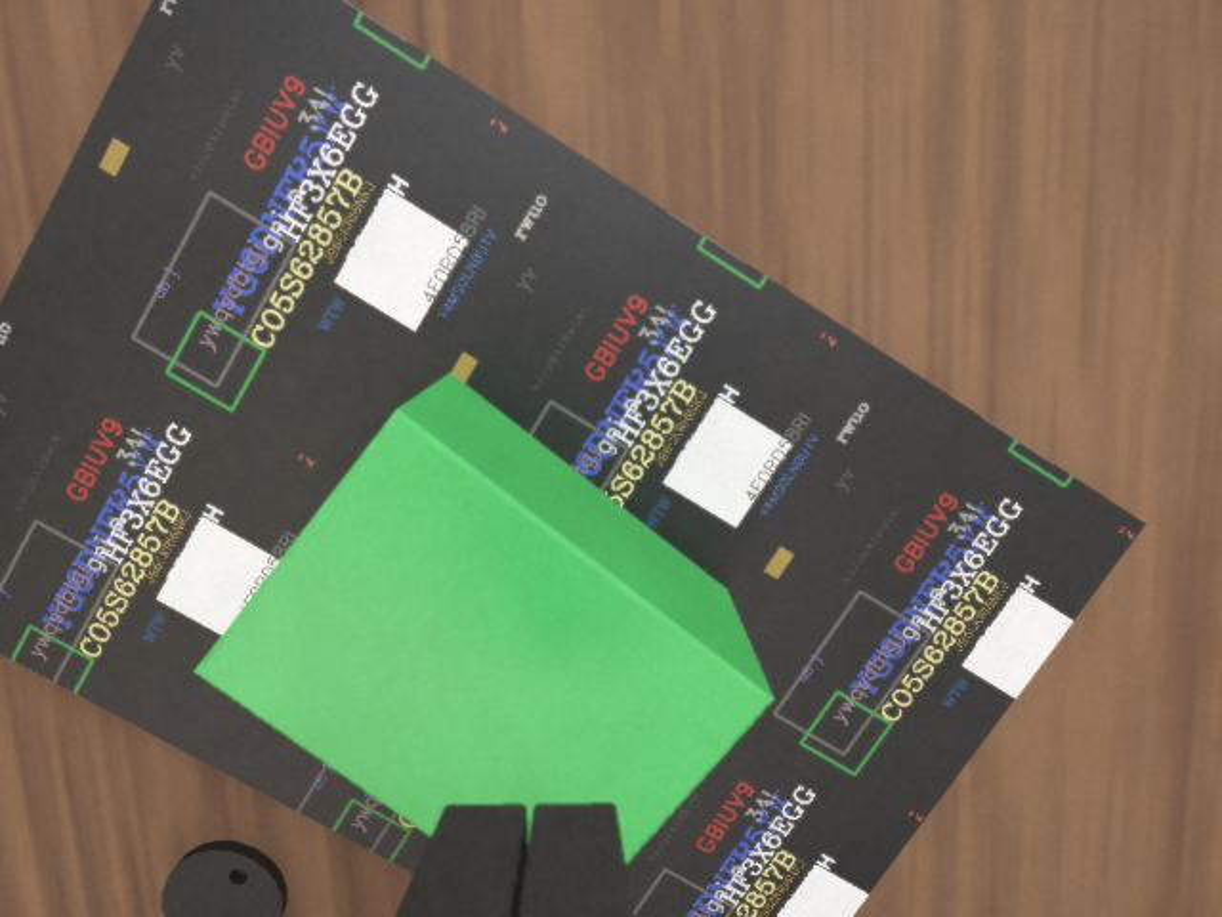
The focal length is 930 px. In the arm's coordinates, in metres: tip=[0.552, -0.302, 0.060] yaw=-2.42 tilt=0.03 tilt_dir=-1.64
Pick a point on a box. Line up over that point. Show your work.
Box: pixel (491, 633)
Going straight down, the gripper lands at: (545, 712)
Offset right in the image ≈ -0.008 m
Offset up in the image ≈ 0.012 m
Image right, in the arm's axes = (cos(yaw), sin(yaw)) = (cos(-2.42), sin(-2.42)) = (-0.751, -0.661)
Image up, in the arm's axes = (-sin(yaw), cos(yaw)) = (0.661, -0.751)
Move = offset right * image right + offset up * image up = -0.008 * (-0.751, -0.661) + 0.012 * (0.661, -0.751) = (0.014, -0.004) m
New position = tip + move = (0.552, -0.302) + (0.014, -0.004) = (0.566, -0.306) m
Length of the move = sqrt(0.014^2 + (-0.004)^2) = 0.015 m
Lined up before moving (within 0.02 m)? 0.015 < 0.02, so yes
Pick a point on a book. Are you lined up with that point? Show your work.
Book: pixel (623, 341)
Going straight down, the gripper lands at: (545, 712)
Offset right in the image ≈ 0.014 m
Offset up in the image ≈ 0.050 m
Image right, in the arm's axes = (cos(yaw), sin(yaw)) = (cos(-2.42), sin(-2.42)) = (-0.751, -0.661)
Image up, in the arm's axes = (-sin(yaw), cos(yaw)) = (0.661, -0.751)
Move = offset right * image right + offset up * image up = 0.014 * (-0.751, -0.661) + 0.050 * (0.661, -0.751) = (0.023, -0.047) m
New position = tip + move = (0.552, -0.302) + (0.023, -0.047) = (0.575, -0.349) m
Length of the move = sqrt(0.023^2 + (-0.047)^2) = 0.052 m
Lined up (within 0.02 m)? 0.052 >= 0.02, so no
